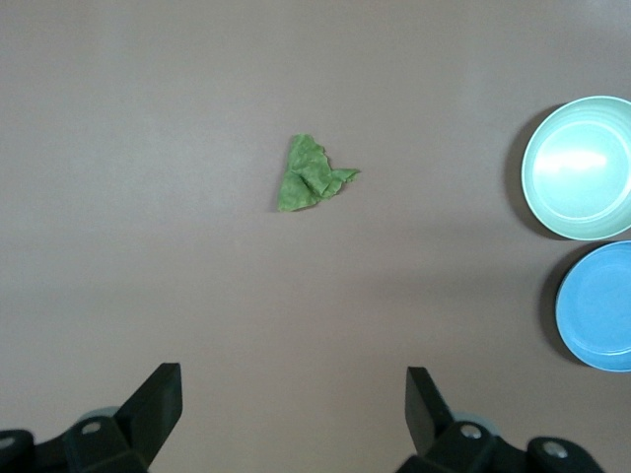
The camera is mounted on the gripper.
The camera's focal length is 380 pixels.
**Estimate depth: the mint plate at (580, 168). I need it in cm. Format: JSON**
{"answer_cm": 54.6}

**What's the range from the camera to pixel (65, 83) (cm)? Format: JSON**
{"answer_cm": 55.2}

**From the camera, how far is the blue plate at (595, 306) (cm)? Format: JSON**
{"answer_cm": 56.9}

